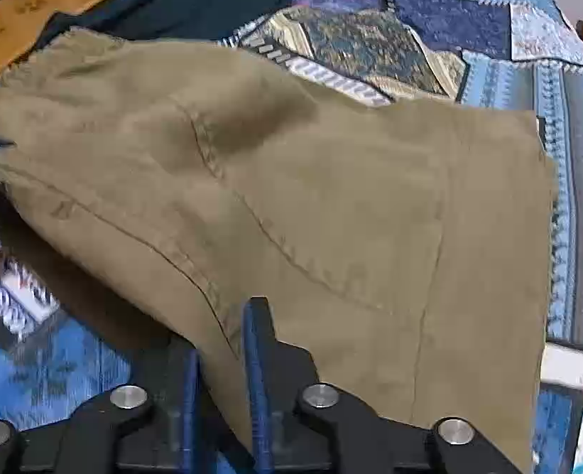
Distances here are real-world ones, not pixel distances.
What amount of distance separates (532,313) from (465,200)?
0.087 metres

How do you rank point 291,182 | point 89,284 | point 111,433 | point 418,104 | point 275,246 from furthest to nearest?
point 418,104, point 291,182, point 275,246, point 89,284, point 111,433

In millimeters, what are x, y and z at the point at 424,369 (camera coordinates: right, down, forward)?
(58, 56, 176)

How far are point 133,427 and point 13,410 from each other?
68mm

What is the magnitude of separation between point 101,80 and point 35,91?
1.67 inches

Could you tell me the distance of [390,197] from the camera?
24.4 cm

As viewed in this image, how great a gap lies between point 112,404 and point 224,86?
0.614ft

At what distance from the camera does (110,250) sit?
11.1 cm

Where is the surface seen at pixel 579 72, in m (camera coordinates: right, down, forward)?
(0.369, -0.190, 0.432)

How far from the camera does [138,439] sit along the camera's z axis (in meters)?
0.070

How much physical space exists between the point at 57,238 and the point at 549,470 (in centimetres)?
21.6

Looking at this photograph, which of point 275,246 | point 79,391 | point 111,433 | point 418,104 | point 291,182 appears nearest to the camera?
point 111,433

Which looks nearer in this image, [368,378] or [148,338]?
[148,338]

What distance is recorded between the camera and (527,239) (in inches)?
9.77

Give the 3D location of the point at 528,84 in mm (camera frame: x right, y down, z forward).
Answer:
(287, -169, 441)

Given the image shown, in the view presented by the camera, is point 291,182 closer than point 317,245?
No

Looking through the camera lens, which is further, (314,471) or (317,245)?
(317,245)

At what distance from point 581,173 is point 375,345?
0.282m

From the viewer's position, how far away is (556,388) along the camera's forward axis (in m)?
0.183

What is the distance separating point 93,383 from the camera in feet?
0.399

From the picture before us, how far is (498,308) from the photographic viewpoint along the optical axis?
21.0 cm

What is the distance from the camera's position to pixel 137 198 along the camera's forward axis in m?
0.125

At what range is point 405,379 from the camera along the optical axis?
0.168m
